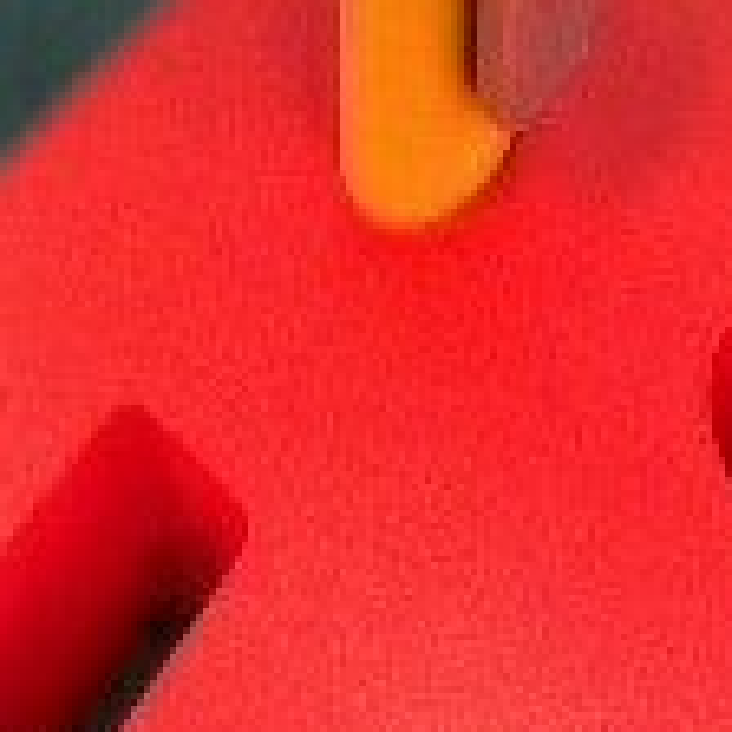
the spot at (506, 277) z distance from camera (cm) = 15.2
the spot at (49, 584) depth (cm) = 14.2
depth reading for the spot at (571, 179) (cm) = 16.1
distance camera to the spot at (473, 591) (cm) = 13.2
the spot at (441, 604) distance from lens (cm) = 13.1
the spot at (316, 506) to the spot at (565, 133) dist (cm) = 6.4
